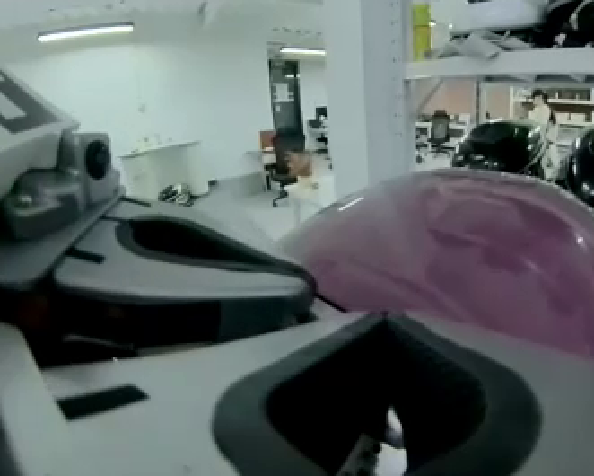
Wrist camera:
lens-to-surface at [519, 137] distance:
0.6 m
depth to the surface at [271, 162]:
4.1 m
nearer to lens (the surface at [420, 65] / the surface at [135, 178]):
the surface at [420, 65]
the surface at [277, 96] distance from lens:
4.3 m
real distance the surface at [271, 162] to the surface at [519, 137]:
3.8 m
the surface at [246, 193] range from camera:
4.3 m
